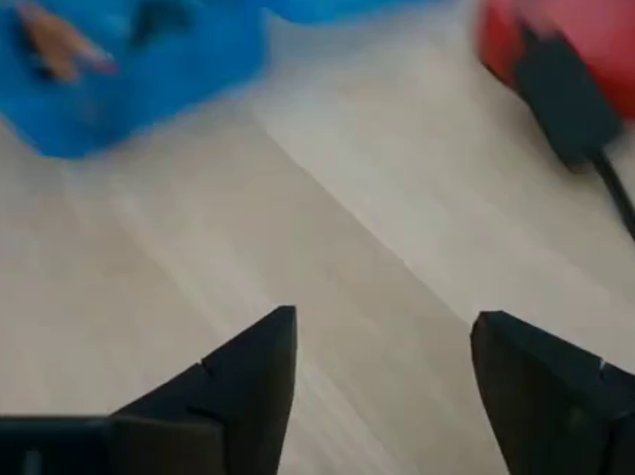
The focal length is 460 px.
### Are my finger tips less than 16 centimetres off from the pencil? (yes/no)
no

